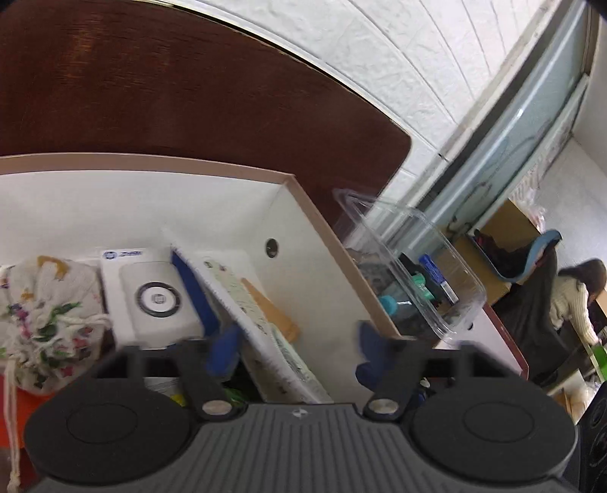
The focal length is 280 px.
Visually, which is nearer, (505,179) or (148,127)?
(148,127)

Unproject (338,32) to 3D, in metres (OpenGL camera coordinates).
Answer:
(0.040, 0.232, -0.219)

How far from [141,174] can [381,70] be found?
0.299 meters

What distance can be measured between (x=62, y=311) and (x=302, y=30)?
28.5 centimetres

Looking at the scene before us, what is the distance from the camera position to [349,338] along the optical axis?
23.7cm

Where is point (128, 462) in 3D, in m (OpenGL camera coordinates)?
(-0.035, -0.042, -0.038)

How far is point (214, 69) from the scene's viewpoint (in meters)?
0.166

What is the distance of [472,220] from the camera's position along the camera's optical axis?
3.750ft

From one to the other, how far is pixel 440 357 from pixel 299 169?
25.3cm

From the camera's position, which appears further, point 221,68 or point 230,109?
point 230,109

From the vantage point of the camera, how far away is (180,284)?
196mm

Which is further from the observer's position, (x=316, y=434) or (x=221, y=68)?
(x=221, y=68)

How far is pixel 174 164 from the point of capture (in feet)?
0.662

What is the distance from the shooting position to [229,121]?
0.686 feet

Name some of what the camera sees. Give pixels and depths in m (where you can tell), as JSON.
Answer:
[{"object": "floral drawstring pouch", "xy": [49, 319]}, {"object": "white device carton", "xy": [152, 296], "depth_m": 0.175}, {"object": "open cardboard box", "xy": [326, 235], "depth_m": 0.251}, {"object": "long white packet", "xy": [258, 316]}]

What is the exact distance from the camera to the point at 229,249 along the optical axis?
320 millimetres

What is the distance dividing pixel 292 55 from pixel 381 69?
0.161 metres

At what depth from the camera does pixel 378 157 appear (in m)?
0.348
